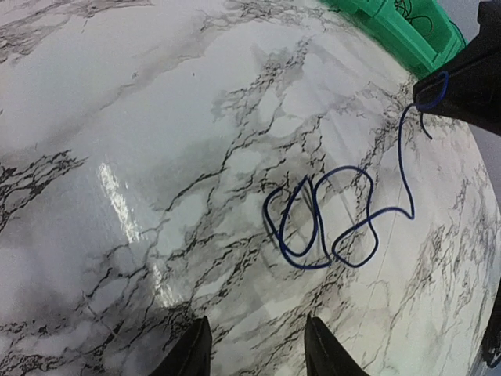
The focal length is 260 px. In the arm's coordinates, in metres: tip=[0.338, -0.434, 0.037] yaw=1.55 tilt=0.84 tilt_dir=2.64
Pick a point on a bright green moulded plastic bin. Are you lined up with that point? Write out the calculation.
Bright green moulded plastic bin: pixel (423, 47)
Going straight down, the gripper lands at: (233, 320)
Offset right in the image ≈ 0.226 m
Offset up in the image ≈ 0.268 m
Image right, in the arm's axes = (cos(yaw), sin(yaw)) = (cos(1.55), sin(1.55)) = (0.021, 1.000)
Image up, in the arm's axes = (-sin(yaw), cos(yaw)) = (-1.000, 0.021)
Move = offset right × image right + offset up × image up = 0.226 × (0.021, 1.000) + 0.268 × (-1.000, 0.021) = (-0.263, 0.232) m
Goal = tip + move = (0.338, -0.434) + (-0.263, 0.232) = (0.075, -0.202) m
Distance to move = √((-0.263)² + 0.232²) = 0.351 m
Lined up (within 0.02 m)? 0.351 ≥ 0.02, so no
